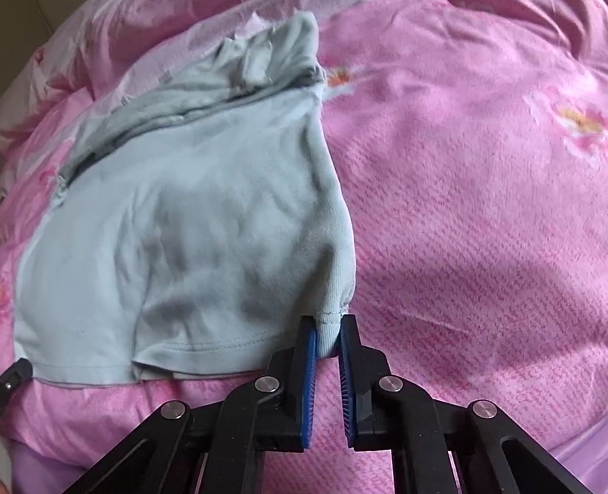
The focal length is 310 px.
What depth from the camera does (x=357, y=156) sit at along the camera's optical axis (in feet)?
0.48

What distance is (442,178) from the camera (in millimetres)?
128

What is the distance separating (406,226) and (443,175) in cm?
3.1

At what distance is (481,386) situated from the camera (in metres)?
0.11

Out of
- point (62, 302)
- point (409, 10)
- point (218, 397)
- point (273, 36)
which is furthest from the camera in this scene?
point (273, 36)

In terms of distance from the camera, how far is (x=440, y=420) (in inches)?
2.50

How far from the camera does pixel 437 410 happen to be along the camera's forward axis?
0.218 ft

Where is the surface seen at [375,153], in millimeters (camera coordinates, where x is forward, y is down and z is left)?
(145, -46, -35)

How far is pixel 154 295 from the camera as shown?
0.586ft

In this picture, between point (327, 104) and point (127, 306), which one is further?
point (327, 104)

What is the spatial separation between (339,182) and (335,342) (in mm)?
73

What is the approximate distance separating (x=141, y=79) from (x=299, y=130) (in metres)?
0.38

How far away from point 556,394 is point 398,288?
9.4cm

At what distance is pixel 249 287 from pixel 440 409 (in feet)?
0.34

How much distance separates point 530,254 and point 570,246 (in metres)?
0.02

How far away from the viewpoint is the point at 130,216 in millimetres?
204

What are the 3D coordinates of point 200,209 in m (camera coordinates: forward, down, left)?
(0.171, -0.021, 0.060)

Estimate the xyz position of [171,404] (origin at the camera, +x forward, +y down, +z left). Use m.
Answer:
(0.068, 0.041, 0.035)

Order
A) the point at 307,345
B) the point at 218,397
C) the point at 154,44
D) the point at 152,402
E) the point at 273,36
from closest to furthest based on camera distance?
1. the point at 307,345
2. the point at 218,397
3. the point at 152,402
4. the point at 273,36
5. the point at 154,44

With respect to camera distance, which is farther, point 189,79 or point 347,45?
point 189,79

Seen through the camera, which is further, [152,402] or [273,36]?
[273,36]

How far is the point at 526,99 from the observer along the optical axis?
0.14 meters

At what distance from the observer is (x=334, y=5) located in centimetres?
29.9
